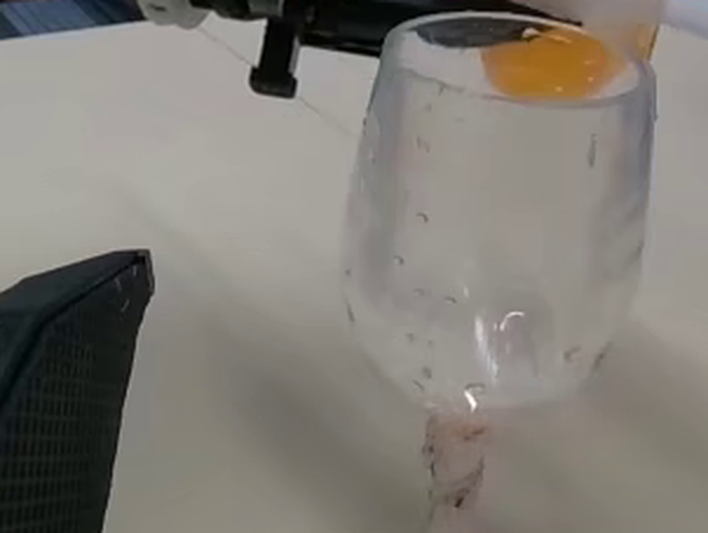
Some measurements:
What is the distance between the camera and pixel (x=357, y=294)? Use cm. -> 20.9
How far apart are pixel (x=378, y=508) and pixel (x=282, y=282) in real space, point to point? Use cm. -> 13.5
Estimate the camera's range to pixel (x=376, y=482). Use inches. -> 12.6
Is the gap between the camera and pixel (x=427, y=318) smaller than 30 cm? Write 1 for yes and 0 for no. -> 1
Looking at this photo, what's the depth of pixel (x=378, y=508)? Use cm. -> 30.9
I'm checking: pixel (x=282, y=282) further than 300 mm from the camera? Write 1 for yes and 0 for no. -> 1
